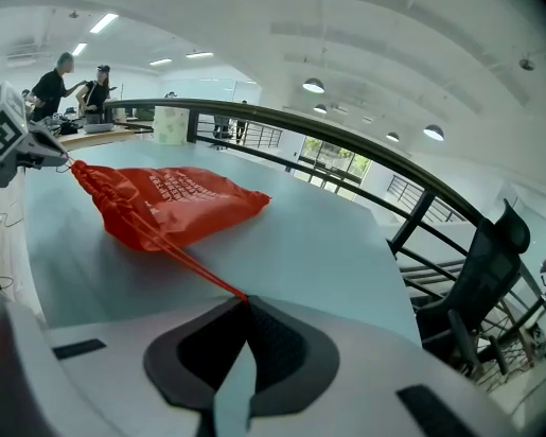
* **Euclidean distance the spot at (153, 104) to the spot at (384, 290) (cm):** 156.5
* **the spot at (349, 304) / the spot at (291, 205) distance (cm):** 27.6
* **the spot at (305, 100) to the spot at (270, 208) straight line (cm):** 617.5
* **the spot at (291, 205) depth from viewpoint (cm):** 42.4
* **the spot at (153, 104) vs the spot at (263, 107) closest:** spot at (263, 107)
